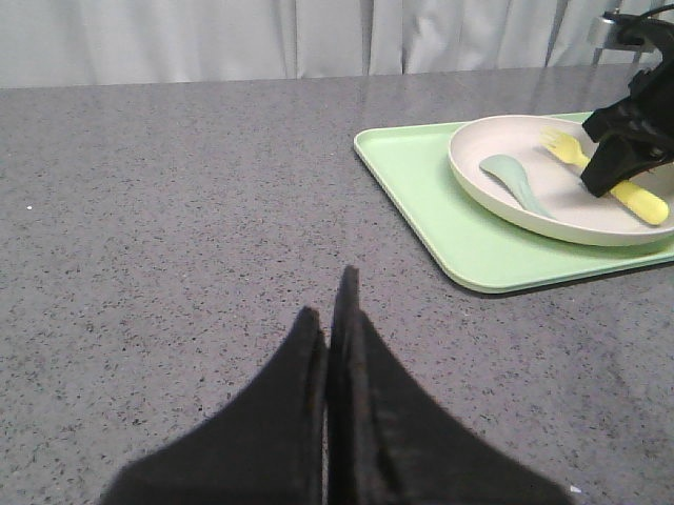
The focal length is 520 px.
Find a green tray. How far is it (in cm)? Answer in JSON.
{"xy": [486, 253], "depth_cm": 41.6}
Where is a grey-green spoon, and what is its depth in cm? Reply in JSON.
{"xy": [503, 167], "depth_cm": 50.0}
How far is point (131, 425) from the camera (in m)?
0.276
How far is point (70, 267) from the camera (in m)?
0.374
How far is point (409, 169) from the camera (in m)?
0.521
